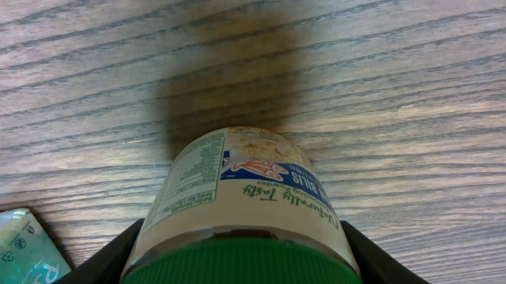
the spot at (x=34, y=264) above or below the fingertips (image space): below
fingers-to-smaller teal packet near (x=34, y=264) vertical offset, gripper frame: 3.0 cm down
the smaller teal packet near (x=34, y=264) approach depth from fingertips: 1.1 cm
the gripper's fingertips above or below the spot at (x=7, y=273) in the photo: above
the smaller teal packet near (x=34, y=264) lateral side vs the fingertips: left
